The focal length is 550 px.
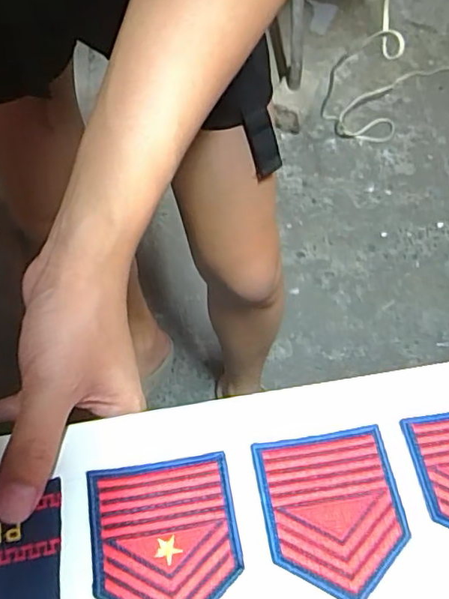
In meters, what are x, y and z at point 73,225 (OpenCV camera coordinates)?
(-0.074, -0.036, 0.269)

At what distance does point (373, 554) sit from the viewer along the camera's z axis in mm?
244

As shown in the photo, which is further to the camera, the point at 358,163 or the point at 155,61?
the point at 358,163

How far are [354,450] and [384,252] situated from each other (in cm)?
97.3

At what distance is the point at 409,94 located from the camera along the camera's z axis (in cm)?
140.3

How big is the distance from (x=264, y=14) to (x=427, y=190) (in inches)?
43.09

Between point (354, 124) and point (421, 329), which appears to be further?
point (354, 124)

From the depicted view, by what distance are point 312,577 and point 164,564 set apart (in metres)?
0.07

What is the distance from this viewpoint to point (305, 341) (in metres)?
1.07

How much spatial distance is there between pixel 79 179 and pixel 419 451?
0.21 meters

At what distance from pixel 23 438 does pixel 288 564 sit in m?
0.13

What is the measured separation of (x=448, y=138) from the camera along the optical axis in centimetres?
133.5

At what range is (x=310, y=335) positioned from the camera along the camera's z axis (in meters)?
1.08

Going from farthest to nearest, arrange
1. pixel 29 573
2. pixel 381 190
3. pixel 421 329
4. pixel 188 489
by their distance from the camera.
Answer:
pixel 381 190, pixel 421 329, pixel 188 489, pixel 29 573

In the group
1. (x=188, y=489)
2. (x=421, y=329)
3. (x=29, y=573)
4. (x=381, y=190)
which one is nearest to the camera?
(x=29, y=573)

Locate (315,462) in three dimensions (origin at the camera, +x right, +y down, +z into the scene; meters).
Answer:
(0.044, 0.078, 0.263)

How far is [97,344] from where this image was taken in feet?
0.84

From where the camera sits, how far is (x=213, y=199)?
1.697ft

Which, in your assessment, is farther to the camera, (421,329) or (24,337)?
(421,329)

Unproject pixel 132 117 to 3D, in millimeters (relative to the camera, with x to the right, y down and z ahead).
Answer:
(-45, -89, 269)

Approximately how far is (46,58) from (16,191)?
133 mm

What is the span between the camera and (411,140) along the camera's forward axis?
1.34m

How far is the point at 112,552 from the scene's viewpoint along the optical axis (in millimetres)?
237
